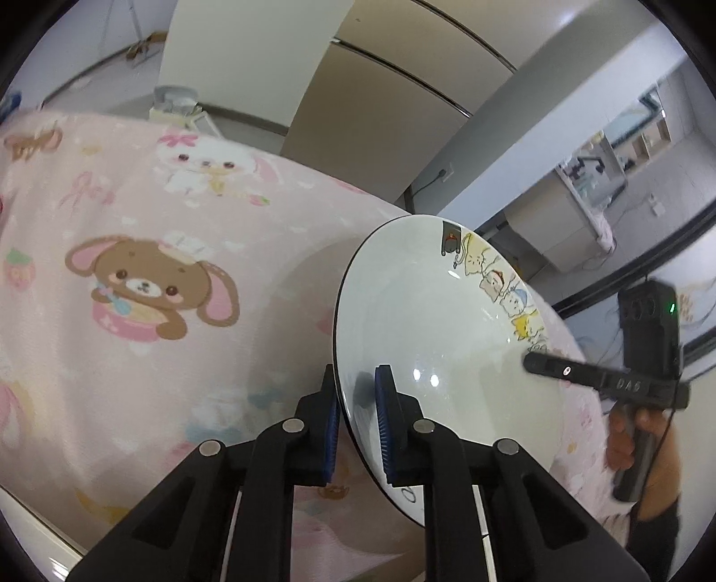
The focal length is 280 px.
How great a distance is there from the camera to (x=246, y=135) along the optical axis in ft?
3.926

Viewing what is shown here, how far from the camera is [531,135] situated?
0.775m

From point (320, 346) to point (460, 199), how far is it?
123.5cm

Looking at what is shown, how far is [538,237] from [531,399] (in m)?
1.467

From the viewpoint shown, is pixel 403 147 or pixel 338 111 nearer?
pixel 338 111

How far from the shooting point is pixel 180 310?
0.104 metres

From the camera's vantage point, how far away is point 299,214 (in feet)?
0.519

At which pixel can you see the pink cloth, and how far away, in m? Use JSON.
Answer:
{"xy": [148, 278], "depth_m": 0.100}

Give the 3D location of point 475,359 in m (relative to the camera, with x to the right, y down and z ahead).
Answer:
(0.085, 0.041, 0.181)

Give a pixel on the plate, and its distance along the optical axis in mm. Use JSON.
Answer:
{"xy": [430, 331], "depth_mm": 168}

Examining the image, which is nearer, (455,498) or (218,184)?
(455,498)

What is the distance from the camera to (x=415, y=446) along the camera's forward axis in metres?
0.072

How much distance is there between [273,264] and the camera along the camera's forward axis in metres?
0.136

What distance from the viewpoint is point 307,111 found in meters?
0.756

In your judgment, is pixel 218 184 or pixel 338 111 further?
pixel 338 111

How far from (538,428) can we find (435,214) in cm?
123.4

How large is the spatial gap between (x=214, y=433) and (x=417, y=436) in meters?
0.078

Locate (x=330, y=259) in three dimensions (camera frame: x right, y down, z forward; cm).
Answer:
(-1.5, -2.4, 15.5)

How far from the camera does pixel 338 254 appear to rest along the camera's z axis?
0.525ft
